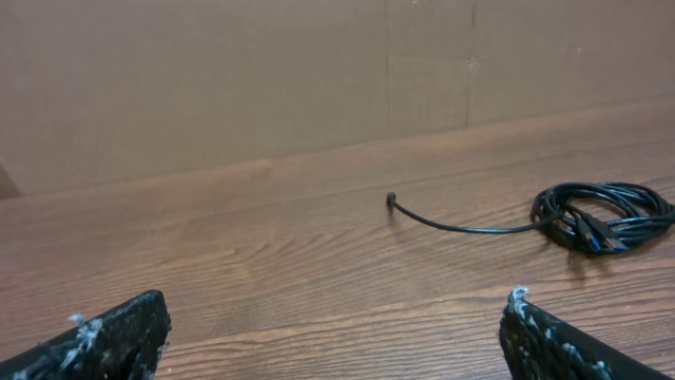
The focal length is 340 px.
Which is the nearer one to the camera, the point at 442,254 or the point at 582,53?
the point at 442,254

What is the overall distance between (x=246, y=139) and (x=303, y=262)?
0.316 metres

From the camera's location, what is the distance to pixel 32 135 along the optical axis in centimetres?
56.2

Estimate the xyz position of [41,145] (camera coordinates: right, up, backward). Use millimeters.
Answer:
(-500, 76, -571)

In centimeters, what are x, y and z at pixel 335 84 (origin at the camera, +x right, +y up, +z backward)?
(-0.5, 17.8, -57.8)

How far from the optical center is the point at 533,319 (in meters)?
0.081

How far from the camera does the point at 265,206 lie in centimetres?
47.5

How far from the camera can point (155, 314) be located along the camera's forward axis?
89 mm

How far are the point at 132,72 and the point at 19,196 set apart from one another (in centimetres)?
31.9

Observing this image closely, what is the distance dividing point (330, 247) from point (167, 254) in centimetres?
19.8

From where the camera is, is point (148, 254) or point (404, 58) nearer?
point (148, 254)

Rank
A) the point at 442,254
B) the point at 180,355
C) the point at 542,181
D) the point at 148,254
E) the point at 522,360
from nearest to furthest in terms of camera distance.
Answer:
the point at 522,360, the point at 180,355, the point at 442,254, the point at 148,254, the point at 542,181

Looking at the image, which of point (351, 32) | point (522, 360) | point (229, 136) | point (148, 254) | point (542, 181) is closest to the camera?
point (522, 360)

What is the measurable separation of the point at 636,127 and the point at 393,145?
389 millimetres

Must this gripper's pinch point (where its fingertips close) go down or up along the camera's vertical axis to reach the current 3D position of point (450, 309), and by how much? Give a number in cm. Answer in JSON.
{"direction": "down", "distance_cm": 6.8}

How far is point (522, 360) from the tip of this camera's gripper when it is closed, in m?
0.049

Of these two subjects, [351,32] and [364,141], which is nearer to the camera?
[351,32]

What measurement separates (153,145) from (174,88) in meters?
0.110

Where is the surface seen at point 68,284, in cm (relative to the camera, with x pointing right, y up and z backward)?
(-30.4, -10.5, -38.0)

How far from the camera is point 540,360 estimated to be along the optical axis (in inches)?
3.08

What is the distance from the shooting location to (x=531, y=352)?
81 mm

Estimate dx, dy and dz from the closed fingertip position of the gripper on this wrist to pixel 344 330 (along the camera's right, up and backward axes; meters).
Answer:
(0.006, -0.084, -0.191)

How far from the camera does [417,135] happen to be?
621mm

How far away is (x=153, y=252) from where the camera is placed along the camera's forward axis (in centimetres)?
41.2

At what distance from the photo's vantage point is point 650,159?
458mm

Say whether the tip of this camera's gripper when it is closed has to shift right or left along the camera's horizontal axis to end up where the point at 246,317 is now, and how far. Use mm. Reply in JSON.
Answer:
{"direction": "left", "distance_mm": 83}

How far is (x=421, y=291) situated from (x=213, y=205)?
12.63 inches
